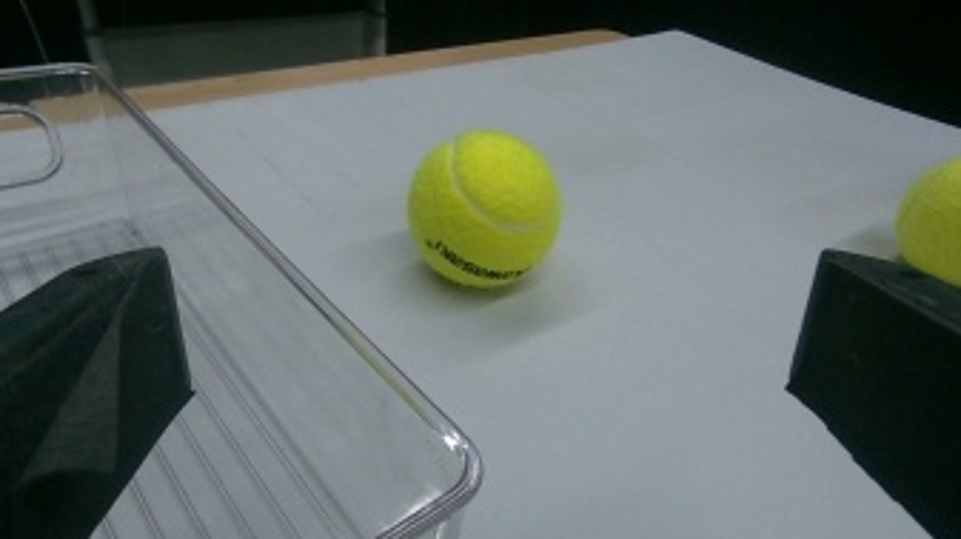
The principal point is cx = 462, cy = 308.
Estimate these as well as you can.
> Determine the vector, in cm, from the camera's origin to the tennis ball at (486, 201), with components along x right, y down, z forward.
(0.9, -4.2, 24.3)
